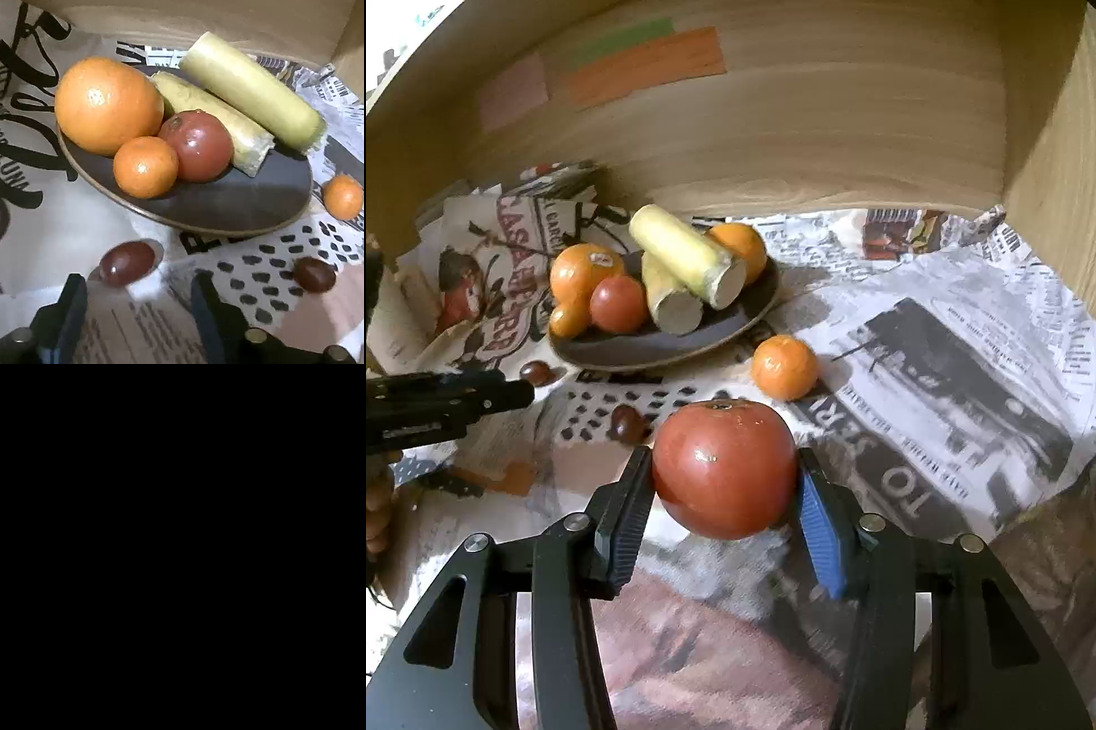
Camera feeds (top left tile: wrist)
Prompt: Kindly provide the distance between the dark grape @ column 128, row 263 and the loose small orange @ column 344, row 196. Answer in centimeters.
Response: 17.2 cm

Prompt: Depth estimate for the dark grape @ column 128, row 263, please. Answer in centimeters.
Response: 12.7 cm

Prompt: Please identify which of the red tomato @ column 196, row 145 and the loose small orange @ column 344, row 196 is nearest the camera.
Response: the red tomato

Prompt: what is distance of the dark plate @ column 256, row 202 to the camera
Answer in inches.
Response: 6.8 in

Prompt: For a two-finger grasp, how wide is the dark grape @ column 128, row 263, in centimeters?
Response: 1.9 cm

